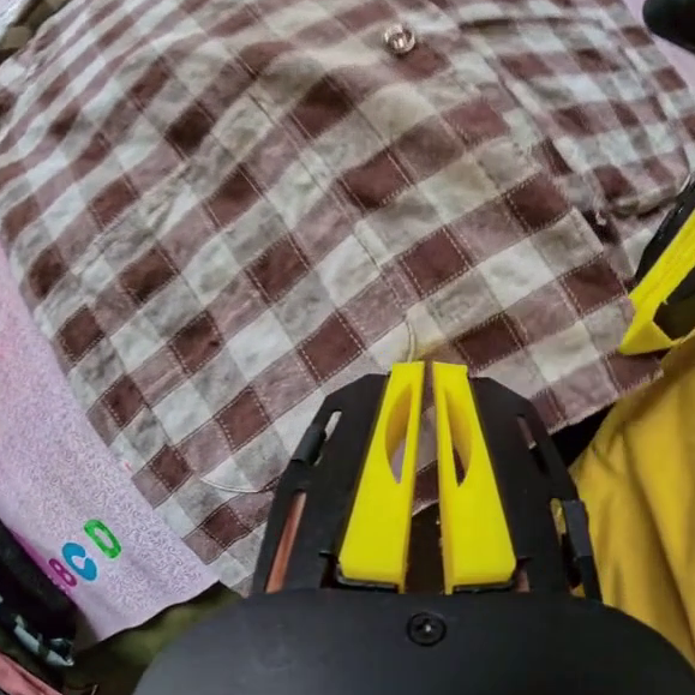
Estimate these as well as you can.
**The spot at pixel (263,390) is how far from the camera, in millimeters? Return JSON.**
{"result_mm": 236}

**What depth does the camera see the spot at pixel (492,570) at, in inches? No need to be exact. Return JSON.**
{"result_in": 2}

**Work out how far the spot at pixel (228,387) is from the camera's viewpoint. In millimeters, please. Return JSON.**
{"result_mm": 243}

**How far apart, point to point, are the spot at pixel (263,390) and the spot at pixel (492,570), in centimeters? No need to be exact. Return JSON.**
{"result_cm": 20}

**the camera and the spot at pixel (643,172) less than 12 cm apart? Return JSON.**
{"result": false}

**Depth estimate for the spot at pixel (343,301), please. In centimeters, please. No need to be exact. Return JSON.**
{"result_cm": 22}

